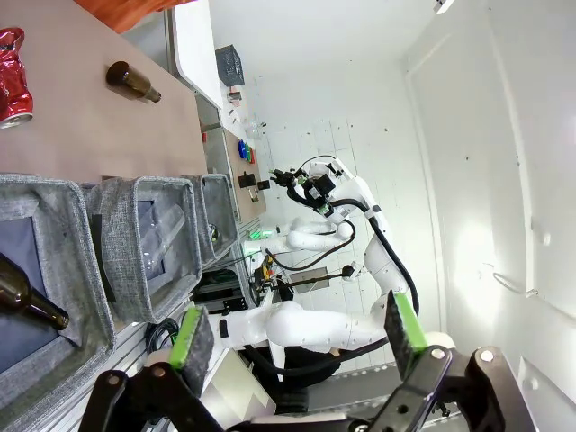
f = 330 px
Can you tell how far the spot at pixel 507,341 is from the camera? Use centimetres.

229.0 centimetres.

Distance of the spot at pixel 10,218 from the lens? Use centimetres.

28.1 centimetres.

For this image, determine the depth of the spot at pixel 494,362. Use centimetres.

8.5 centimetres.

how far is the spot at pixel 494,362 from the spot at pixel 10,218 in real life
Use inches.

17.3 inches.

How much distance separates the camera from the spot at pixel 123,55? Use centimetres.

60.3 centimetres.

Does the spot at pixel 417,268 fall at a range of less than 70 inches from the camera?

No.

